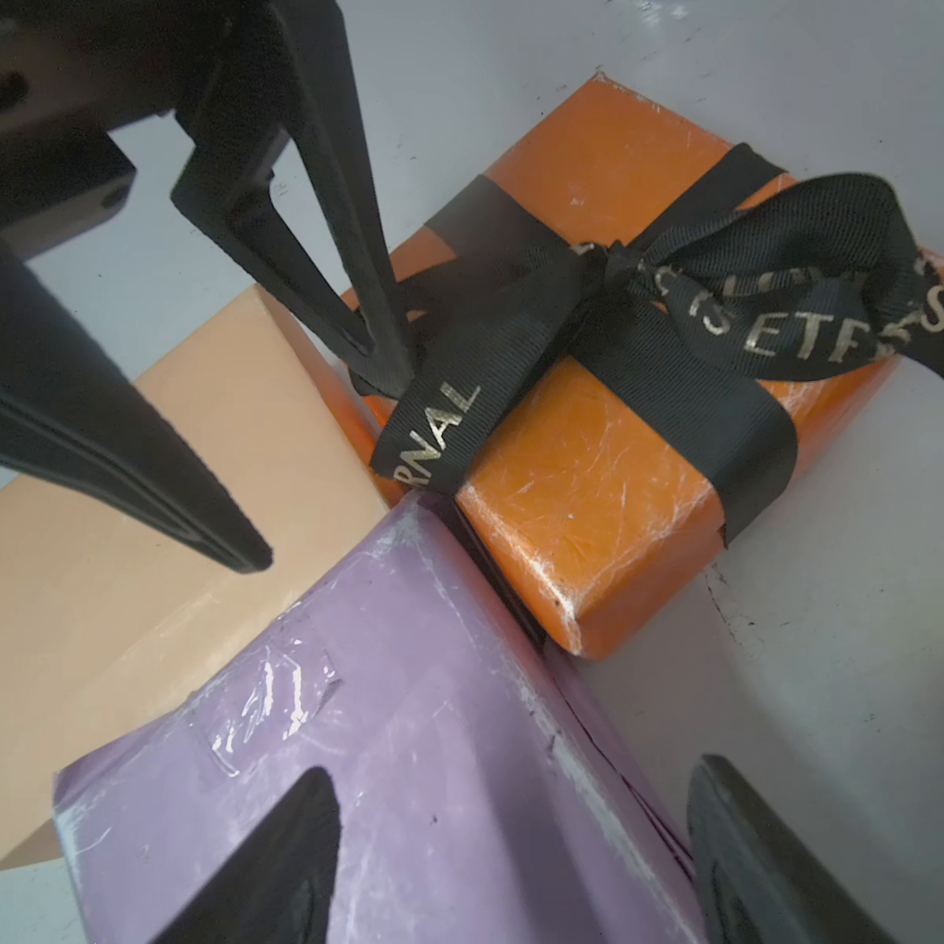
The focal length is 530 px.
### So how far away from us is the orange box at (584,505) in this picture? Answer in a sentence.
Along the camera's viewing axis, the orange box at (584,505) is 0.146 meters out.

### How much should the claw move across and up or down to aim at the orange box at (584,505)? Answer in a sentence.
Lining up the fingers on the orange box at (584,505) means moving them 0.032 meters right and 0.018 meters up.

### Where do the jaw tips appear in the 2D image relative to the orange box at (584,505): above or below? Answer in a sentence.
The jaw tips appear below the orange box at (584,505) in the 2D image.

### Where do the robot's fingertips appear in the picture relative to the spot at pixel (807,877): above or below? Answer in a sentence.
In the picture, the robot's fingertips are above the spot at pixel (807,877).

